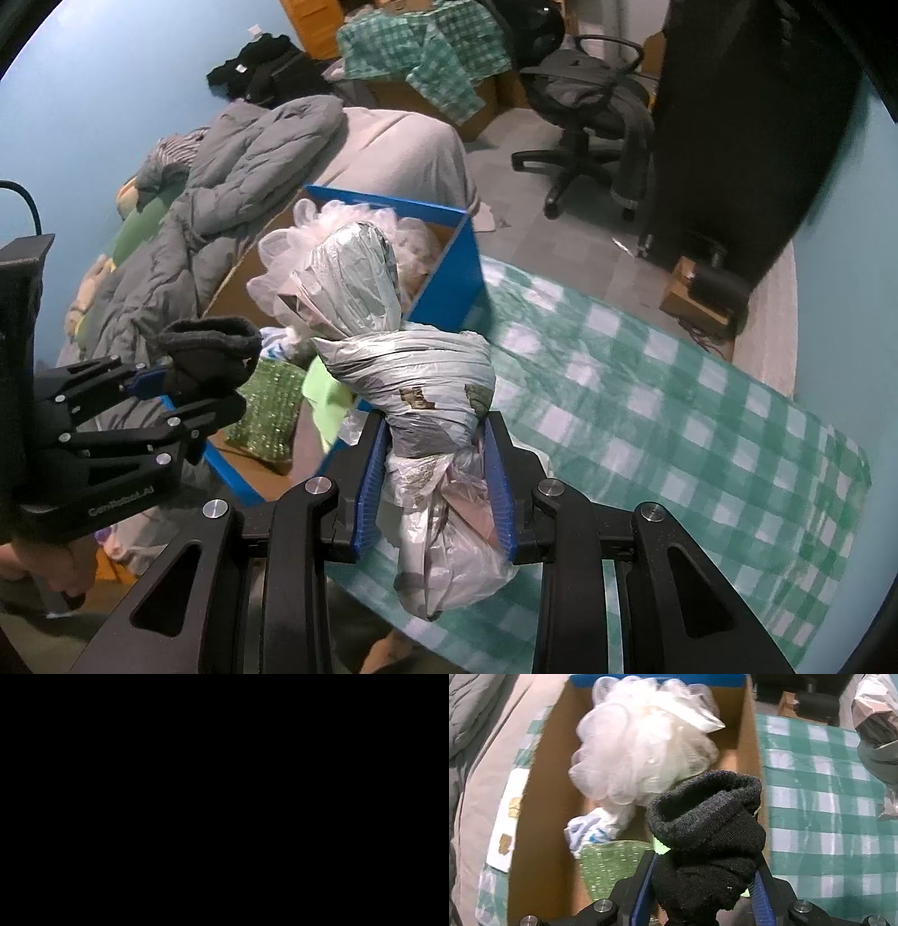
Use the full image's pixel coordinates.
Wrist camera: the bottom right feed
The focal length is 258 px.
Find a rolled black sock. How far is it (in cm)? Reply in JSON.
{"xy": [708, 840], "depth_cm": 8.8}
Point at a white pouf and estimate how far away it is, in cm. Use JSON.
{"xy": [640, 743], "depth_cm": 22.2}
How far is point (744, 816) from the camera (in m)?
0.101
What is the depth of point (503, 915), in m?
0.249
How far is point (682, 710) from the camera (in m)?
0.237
